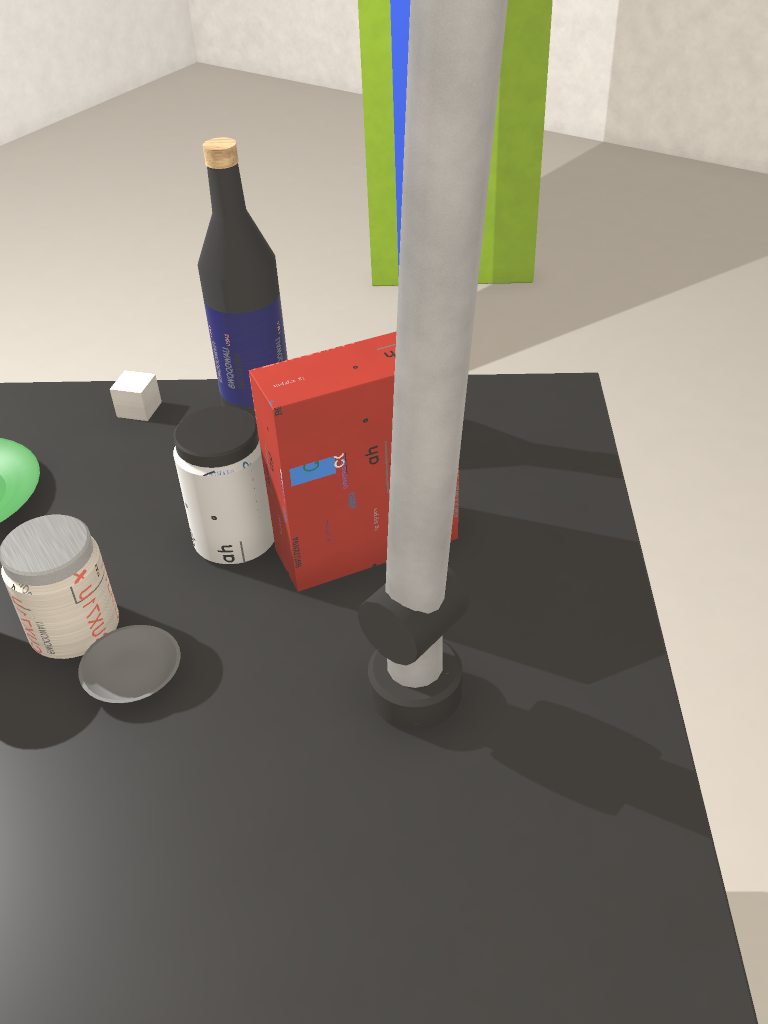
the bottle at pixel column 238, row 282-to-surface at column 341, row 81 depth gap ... 3.489 m
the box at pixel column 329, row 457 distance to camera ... 0.806 m
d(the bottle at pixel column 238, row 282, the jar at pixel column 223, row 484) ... 0.217 m
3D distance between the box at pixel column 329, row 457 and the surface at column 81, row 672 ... 0.267 m
